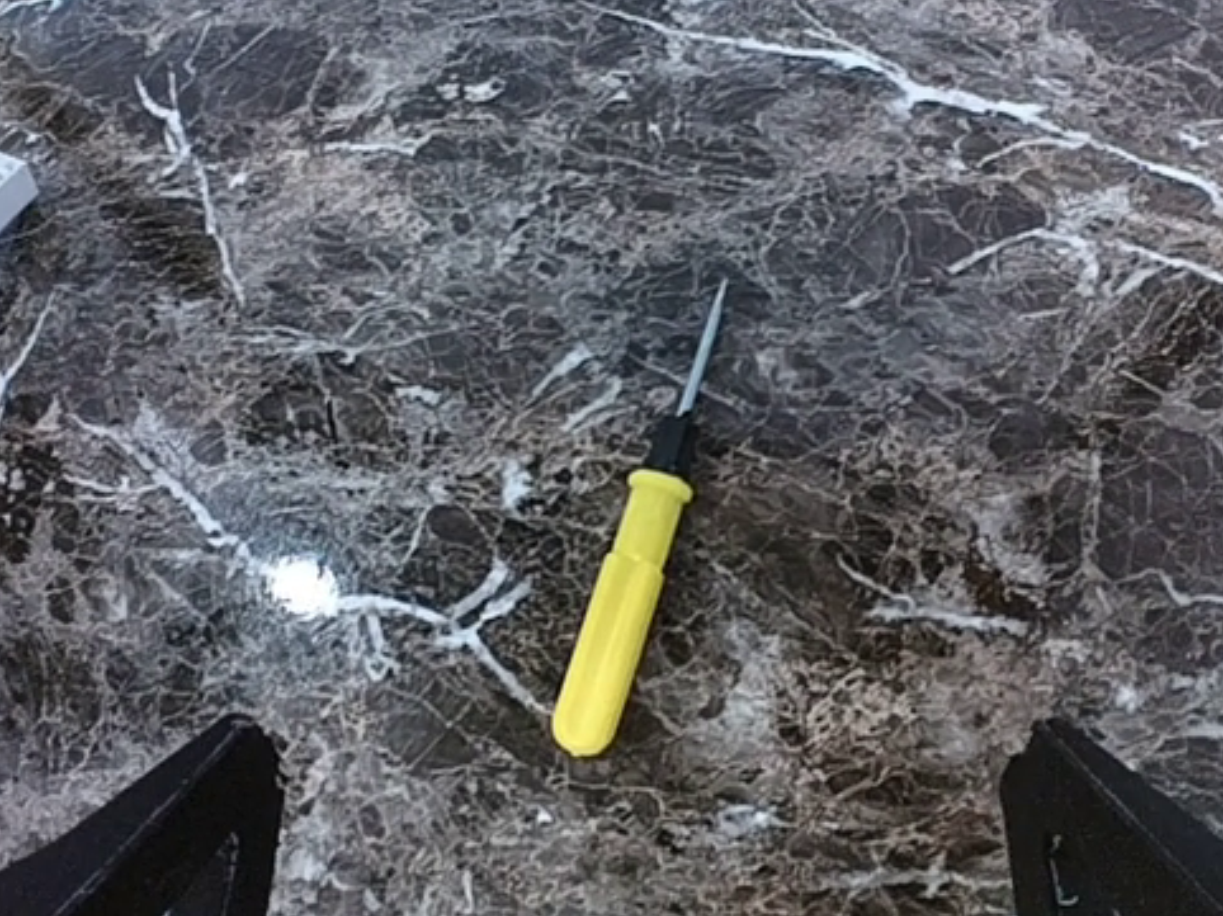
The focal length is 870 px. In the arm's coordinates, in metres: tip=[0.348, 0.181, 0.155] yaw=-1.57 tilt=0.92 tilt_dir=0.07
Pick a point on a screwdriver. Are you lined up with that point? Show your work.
Screwdriver: at (607, 653)
Going straight down, the gripper lands at: (695, 764)
Offset right in the image ≈ -0.022 m
Offset up in the image ≈ 0.031 m
Image right, in the arm's axes = (cos(yaw), sin(yaw)) = (cos(-1.57), sin(-1.57)) = (0.001, -1.000)
Image up, in the arm's axes = (-sin(yaw), cos(yaw)) = (1.000, 0.001)
Move = offset right · image right + offset up · image up = -0.022 · (0.001, -1.000) + 0.031 · (1.000, 0.001) = (0.031, 0.022) m
Target = tip + move = (0.348, 0.181) + (0.031, 0.022) = (0.379, 0.203) m
Length of the move = √(0.031² + 0.022²) = 0.038 m
Lined up (within 0.02 m)? 0.038 ≥ 0.02, so no
